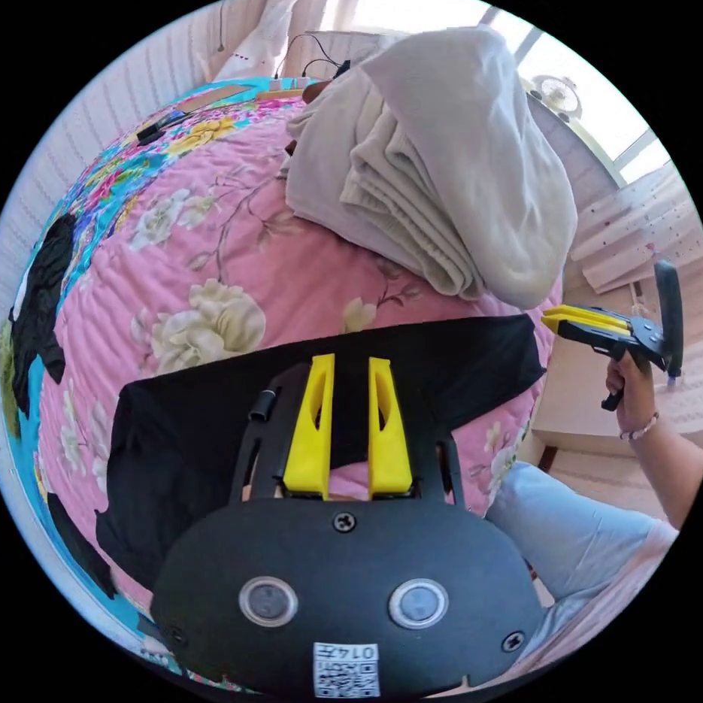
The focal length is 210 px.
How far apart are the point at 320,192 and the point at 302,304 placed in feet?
0.368

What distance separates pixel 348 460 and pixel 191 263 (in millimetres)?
279

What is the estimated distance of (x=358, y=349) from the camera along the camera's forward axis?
7.96 inches

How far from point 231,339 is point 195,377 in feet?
0.187

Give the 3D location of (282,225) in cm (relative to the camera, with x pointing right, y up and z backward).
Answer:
(-8.4, 15.1, -22.2)

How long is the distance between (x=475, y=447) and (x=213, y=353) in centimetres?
29.8

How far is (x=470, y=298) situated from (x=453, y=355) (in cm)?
6.3

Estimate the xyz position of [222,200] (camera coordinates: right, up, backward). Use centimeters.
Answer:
(-17.4, 20.5, -21.1)

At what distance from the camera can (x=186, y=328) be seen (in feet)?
0.617

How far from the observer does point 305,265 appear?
0.216m

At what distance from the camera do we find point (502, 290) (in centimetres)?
15.5

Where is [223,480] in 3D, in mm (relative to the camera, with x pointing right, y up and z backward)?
(-133, -132, -170)

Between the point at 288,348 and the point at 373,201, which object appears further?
the point at 288,348

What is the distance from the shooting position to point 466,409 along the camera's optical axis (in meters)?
0.204

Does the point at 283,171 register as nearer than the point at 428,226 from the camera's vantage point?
No

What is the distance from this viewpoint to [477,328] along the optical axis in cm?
22.3

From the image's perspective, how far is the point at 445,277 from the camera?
0.604 ft

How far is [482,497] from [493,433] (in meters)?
0.081

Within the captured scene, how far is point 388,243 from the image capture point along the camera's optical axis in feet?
0.612

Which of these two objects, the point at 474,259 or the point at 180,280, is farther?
the point at 180,280

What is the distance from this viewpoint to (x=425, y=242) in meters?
0.156
